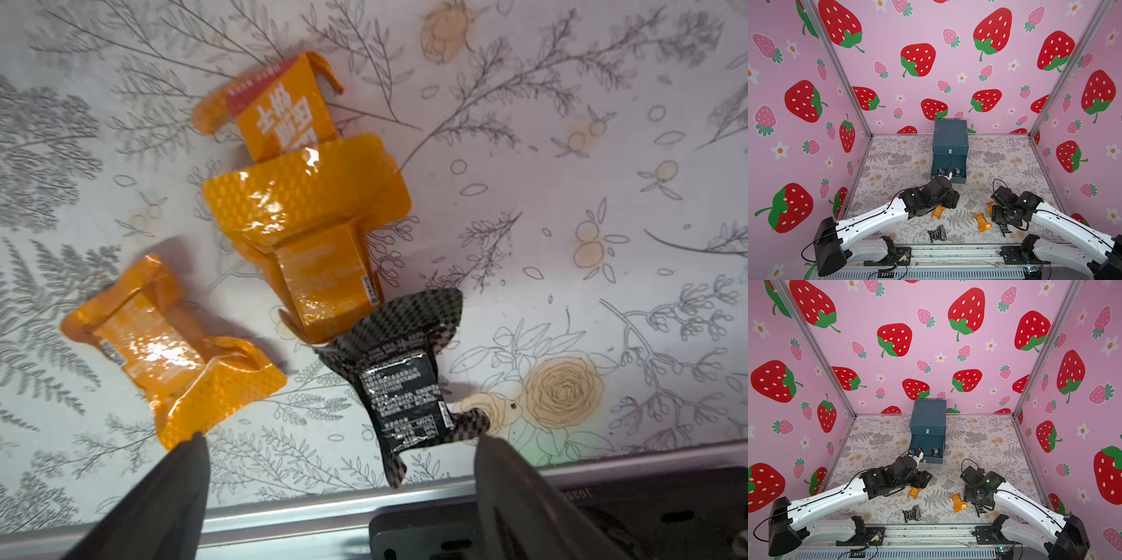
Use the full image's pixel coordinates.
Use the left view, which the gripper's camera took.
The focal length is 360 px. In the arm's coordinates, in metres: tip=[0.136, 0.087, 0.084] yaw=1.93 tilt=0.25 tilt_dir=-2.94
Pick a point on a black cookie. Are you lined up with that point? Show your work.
Black cookie: pixel (409, 390)
Where the gripper would land: (334, 353)
Gap right in the picture ≈ 0.034 m
Gap up in the picture ≈ -0.018 m
Picture right, in the arm's axes = (cos(yaw), sin(yaw)) = (cos(1.93), sin(1.93)) = (-0.352, 0.936)
Picture up, in the arm's axes = (-sin(yaw), cos(yaw)) = (-0.936, -0.352)
Move = gap right × picture right + gap up × picture up = 0.034 × (-0.352, 0.936) + (-0.018) × (-0.936, -0.352) = (0.005, 0.038) m
New position = tip + move = (0.136, 0.087) + (0.005, 0.038) = (0.141, 0.125) m
Distance to move = √(0.005² + 0.038²) = 0.038 m
Lined up (within 0.02 m)? 0.038 ≥ 0.02, so no
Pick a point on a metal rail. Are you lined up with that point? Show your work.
Metal rail: pixel (277, 520)
Where the gripper would land: (334, 353)
Gap right in the picture ≈ -0.032 m
Gap up in the picture ≈ -0.107 m
Picture right, in the arm's axes = (cos(yaw), sin(yaw)) = (cos(1.93), sin(1.93)) = (-0.352, 0.936)
Picture up, in the arm's axes = (-sin(yaw), cos(yaw)) = (-0.936, -0.352)
Move = gap right × picture right + gap up × picture up = -0.032 × (-0.352, 0.936) + (-0.107) × (-0.936, -0.352) = (0.111, 0.008) m
New position = tip + move = (0.136, 0.087) + (0.111, 0.008) = (0.247, 0.095) m
Distance to move = √(0.111² + 0.008²) = 0.111 m
Lined up (within 0.02 m)? 0.111 ≥ 0.02, so no
